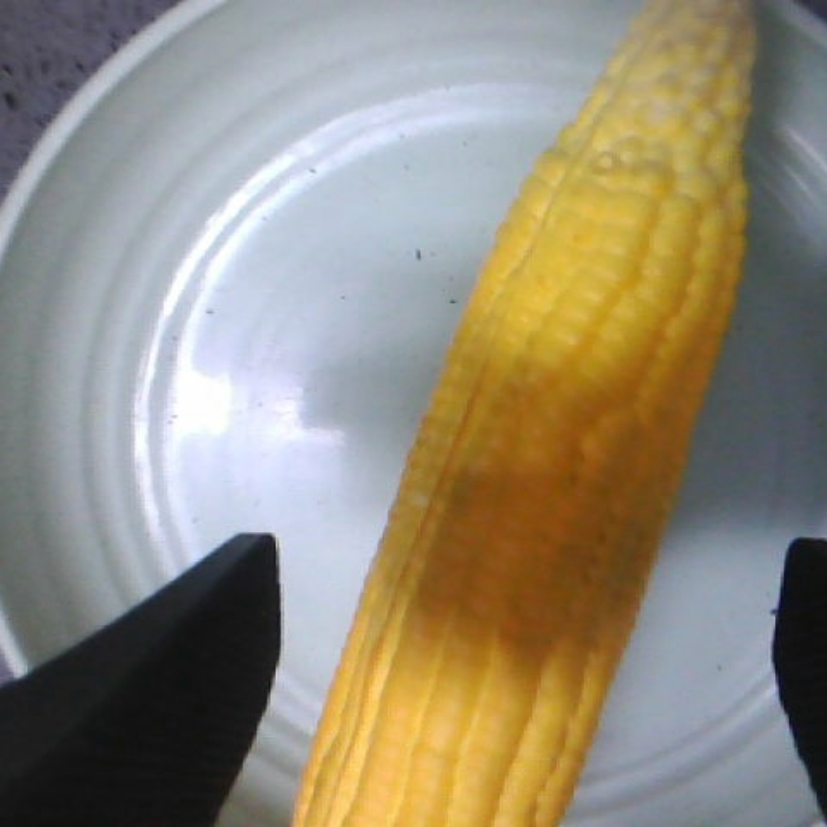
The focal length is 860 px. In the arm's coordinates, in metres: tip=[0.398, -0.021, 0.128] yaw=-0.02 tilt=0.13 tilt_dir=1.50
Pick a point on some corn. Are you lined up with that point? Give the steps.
Corn: at (497, 612)
Where the gripper would land: (537, 563)
Gap right in the image ≈ -0.006 m
Gap up in the image ≈ -0.007 m
Image right, in the arm's axes = (cos(yaw), sin(yaw)) = (cos(-0.02), sin(-0.02)) = (1.000, -0.020)
Image up, in the arm's axes = (-sin(yaw), cos(yaw)) = (0.020, 1.000)
Move = gap right × image right + gap up × image up = -0.006 × (1.000, -0.020) + (-0.007) × (0.020, 1.000) = (-0.006, -0.007) m
Goal = tip + move = (0.398, -0.021) + (-0.006, -0.007) = (0.392, -0.028) m
Distance to move = √((-0.006)² + (-0.007)²) = 0.009 m
Lined up (within 0.02 m)? 0.009 < 0.02, so yes
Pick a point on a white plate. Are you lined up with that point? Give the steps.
White plate: at (240, 242)
Where the gripper would land: (537, 563)
Gap right in the image ≈ -0.059 m
Gap up in the image ≈ 0.044 m
Image right, in the arm's axes = (cos(yaw), sin(yaw)) = (cos(-0.02), sin(-0.02)) = (1.000, -0.020)
Image up, in the arm's axes = (-sin(yaw), cos(yaw)) = (0.020, 1.000)
Move = gap right × image right + gap up × image up = -0.059 × (1.000, -0.020) + 0.044 × (0.020, 1.000) = (-0.058, 0.045) m
Goal = tip + move = (0.398, -0.021) + (-0.058, 0.045) = (0.340, 0.024) m
Distance to move = √((-0.058)² + 0.045²) = 0.073 m
Lined up (within 0.02 m)? 0.073 ≥ 0.02, so no
